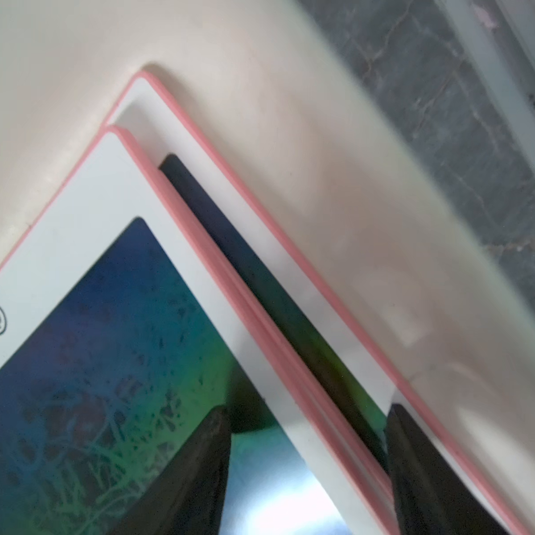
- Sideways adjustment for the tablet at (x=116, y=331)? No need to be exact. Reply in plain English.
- Probably 7 centimeters left.
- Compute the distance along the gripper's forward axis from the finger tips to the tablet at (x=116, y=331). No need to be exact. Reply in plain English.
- That'd be 2 centimeters.
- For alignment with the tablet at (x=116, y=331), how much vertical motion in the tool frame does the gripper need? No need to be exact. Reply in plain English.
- Around 2 centimeters up, I think.
